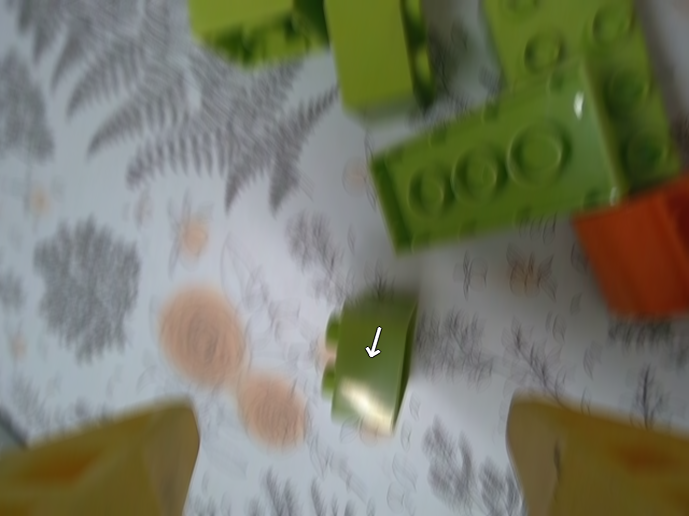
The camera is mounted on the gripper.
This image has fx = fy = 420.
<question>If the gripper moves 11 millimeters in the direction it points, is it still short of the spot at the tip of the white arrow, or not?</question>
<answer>Yes</answer>
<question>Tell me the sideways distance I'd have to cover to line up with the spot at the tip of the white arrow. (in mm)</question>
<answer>The horizontal offset in the image from the tool tip to the spot at the tip of the white arrow is 6 millimeters to the right.</answer>
